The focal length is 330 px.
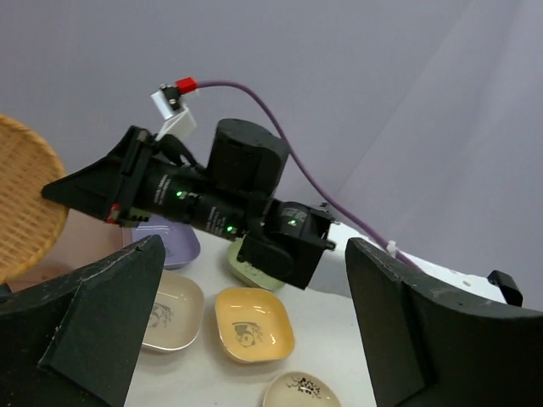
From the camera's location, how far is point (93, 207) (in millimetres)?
334

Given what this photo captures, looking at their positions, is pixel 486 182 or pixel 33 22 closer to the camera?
pixel 33 22

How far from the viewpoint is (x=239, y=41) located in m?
0.667

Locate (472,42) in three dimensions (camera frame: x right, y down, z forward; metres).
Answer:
(0.500, -0.397, 0.796)

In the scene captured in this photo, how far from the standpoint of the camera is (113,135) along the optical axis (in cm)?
70.3

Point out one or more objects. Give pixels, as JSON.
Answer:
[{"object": "small purple dish", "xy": [165, 239]}]

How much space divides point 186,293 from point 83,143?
1.265 feet

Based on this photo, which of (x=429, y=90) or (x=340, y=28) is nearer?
(x=340, y=28)

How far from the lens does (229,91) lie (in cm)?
73.7

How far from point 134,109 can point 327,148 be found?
53.8 cm

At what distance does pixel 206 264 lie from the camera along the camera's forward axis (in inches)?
27.03

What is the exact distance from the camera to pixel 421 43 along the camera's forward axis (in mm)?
839

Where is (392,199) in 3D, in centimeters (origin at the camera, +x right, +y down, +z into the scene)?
(36.6, -2.0, 95.7)

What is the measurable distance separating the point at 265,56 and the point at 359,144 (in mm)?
437

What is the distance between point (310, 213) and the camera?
348mm

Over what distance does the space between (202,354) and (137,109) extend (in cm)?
49.1

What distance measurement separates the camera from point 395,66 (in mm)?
860
